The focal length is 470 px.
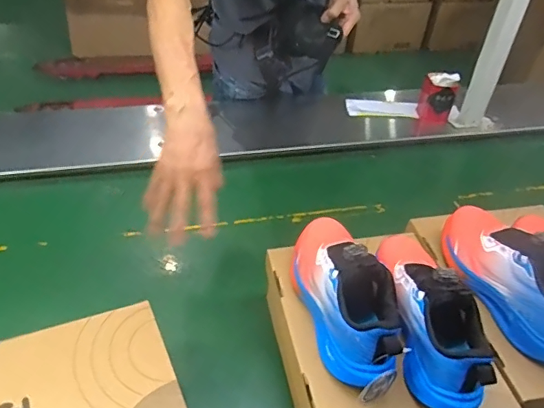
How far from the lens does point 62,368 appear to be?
1.735 ft

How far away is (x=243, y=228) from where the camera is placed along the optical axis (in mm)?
900

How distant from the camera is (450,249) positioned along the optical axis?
690mm

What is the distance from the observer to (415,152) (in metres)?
1.183

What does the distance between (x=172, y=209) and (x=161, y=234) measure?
0.041 m

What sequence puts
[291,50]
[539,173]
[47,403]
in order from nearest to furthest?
[47,403], [291,50], [539,173]

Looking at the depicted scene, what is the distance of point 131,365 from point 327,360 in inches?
9.08

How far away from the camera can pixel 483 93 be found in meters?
1.124

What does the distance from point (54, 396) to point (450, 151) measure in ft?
3.441

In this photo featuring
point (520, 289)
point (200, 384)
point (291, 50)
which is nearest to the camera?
point (520, 289)

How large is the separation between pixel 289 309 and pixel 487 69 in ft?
2.533

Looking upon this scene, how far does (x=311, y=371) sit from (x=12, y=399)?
0.329m

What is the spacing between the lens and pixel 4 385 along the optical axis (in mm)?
500

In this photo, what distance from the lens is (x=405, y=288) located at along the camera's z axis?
572 millimetres

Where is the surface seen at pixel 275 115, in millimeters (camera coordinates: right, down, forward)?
(9, -237, 1273)

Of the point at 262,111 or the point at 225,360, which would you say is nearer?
the point at 225,360

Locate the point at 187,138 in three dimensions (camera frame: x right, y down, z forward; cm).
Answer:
(-11.3, -8.7, 62.6)

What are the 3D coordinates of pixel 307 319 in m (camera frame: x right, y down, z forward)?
(0.047, 0.152, 0.618)

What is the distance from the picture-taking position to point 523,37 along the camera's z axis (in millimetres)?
2501

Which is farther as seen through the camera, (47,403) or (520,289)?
(520,289)

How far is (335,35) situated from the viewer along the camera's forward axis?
97.1 centimetres

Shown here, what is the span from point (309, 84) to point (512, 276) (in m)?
0.827
